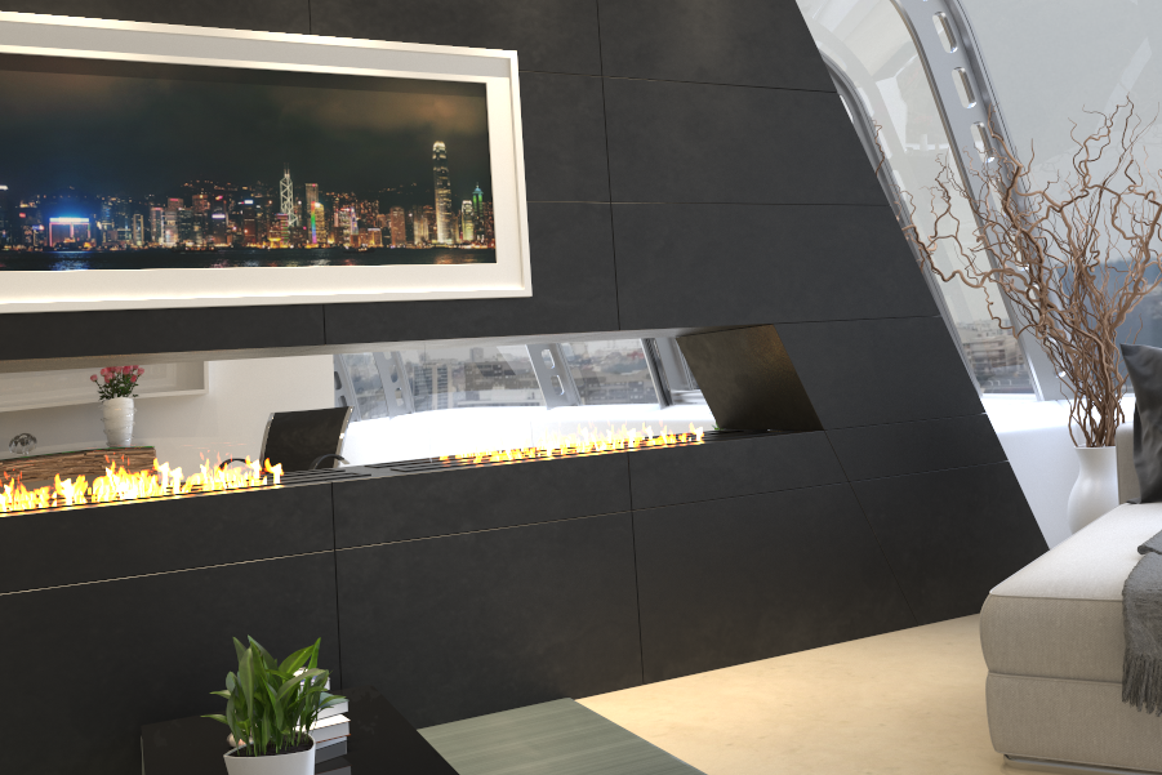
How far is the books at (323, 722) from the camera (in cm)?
270.2
